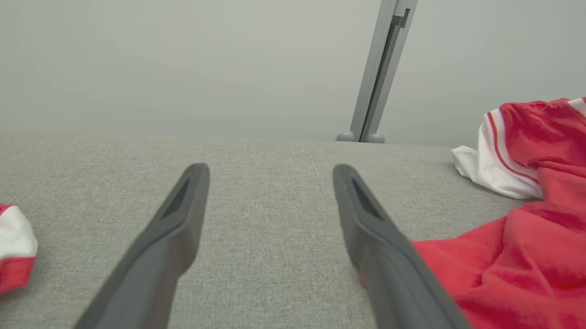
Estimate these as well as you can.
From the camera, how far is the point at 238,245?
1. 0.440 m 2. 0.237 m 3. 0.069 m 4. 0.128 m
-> 2.
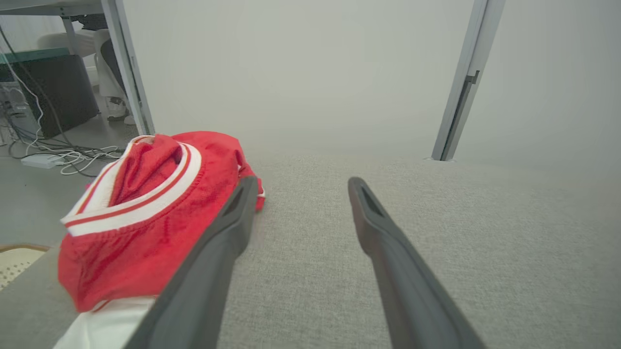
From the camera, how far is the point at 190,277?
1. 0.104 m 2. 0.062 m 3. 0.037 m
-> 2.
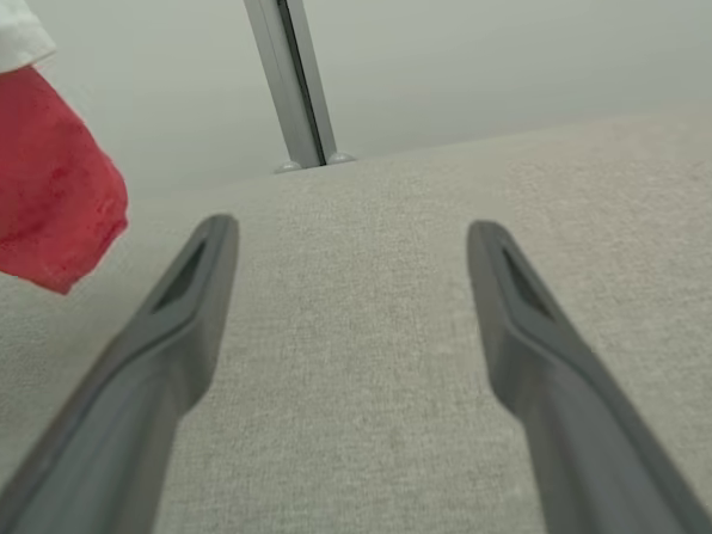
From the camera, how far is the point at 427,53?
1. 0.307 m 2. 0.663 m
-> 2.
